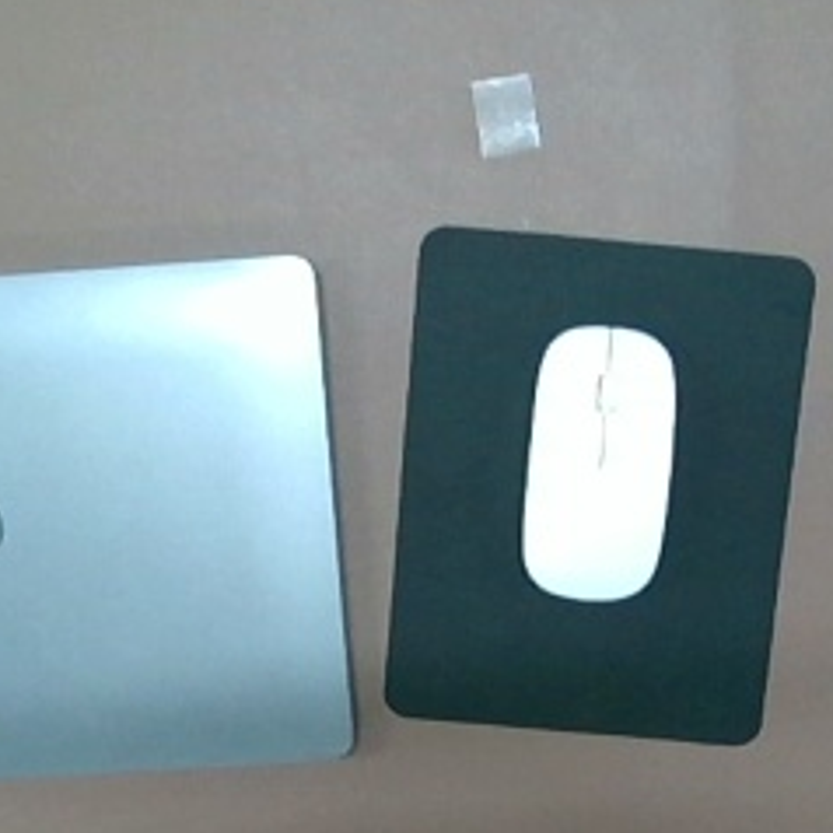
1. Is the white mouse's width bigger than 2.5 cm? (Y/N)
Y.
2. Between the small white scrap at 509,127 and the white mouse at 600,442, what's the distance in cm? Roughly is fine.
About 13 cm.
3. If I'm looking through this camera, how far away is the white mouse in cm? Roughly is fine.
About 57 cm.
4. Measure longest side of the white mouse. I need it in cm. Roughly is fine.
About 12 cm.
